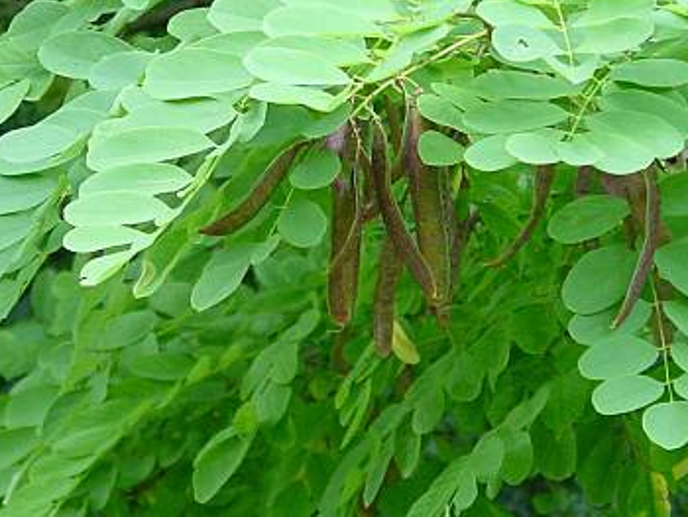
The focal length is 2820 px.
size winner the seed pod at 427,209 or the cluster of seed pods at 429,217	cluster of seed pods
the seed pod at 427,209 z distance from camera (cm)	116.7
the seed pod at 427,209 measured width (cm)	1.2
3D distance between the cluster of seed pods at 429,217 and the seed pod at 427,209 (cm)	0.4
